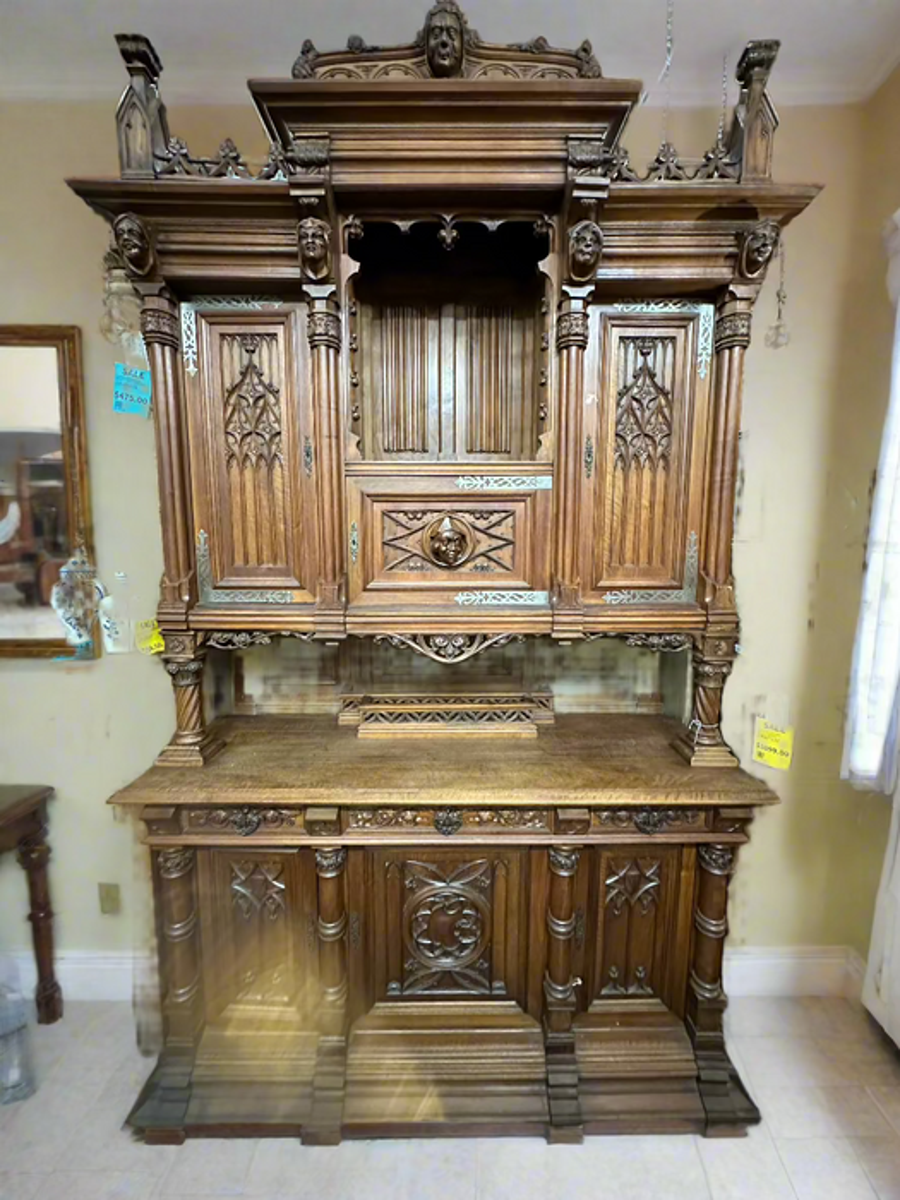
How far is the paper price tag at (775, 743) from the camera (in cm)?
159.6
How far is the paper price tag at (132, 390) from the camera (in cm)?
161.0
